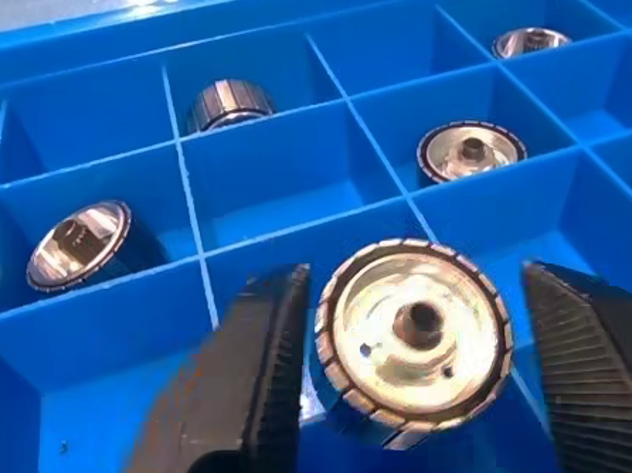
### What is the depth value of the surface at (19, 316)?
The surface at (19, 316) sits 133 millimetres from the camera.

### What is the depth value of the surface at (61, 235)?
The surface at (61, 235) sits 160 millimetres from the camera.

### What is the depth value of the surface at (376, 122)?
The surface at (376, 122) sits 182 millimetres from the camera.

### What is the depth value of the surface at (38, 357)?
The surface at (38, 357) sits 146 millimetres from the camera.

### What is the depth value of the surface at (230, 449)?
The surface at (230, 449) sits 62 millimetres from the camera.

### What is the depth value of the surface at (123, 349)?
The surface at (123, 349) sits 154 millimetres from the camera.

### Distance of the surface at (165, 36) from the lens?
From the lens, the surface at (165, 36) is about 188 millimetres away.

